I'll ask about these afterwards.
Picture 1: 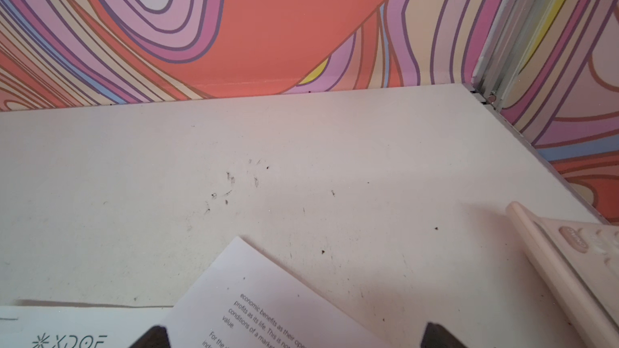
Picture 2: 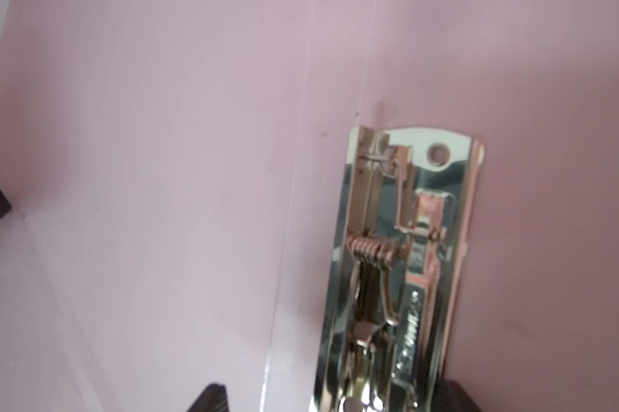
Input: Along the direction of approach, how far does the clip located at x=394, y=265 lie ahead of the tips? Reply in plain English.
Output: 1.3 centimeters in the pointing direction.
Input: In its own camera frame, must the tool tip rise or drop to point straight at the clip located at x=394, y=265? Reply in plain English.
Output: Needs to go up.
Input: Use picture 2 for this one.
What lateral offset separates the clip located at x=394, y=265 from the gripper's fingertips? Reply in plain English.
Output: Roughly 1.8 centimeters right for the clip located at x=394, y=265.
